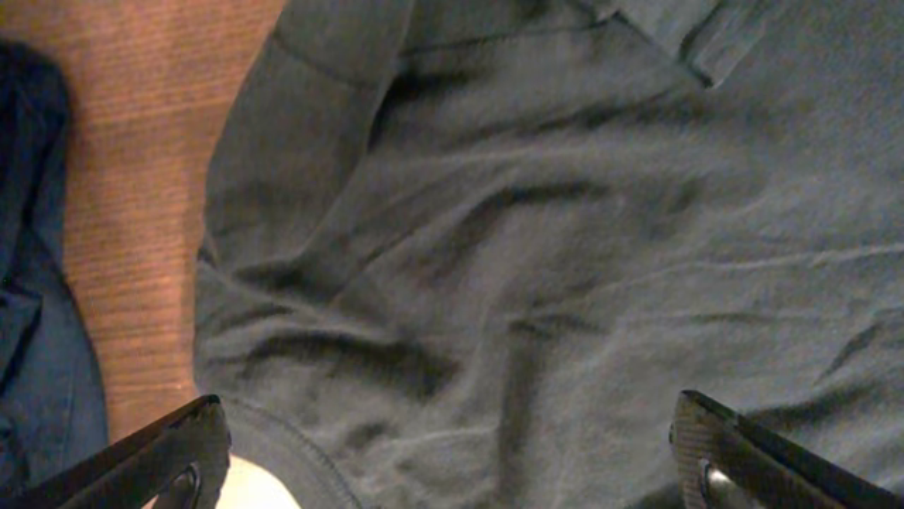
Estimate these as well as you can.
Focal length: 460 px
Tell me how much farther the gripper must advance to line up with the dark garment at 51,395. A rough figure will do.
Answer:
roughly 58 mm
My fingers need to get to the grey garment at 554,214. Left or right, up or down, forward or back, by how much each? A rough figure will do.
Answer:
right by 36 mm; up by 15 mm; forward by 79 mm
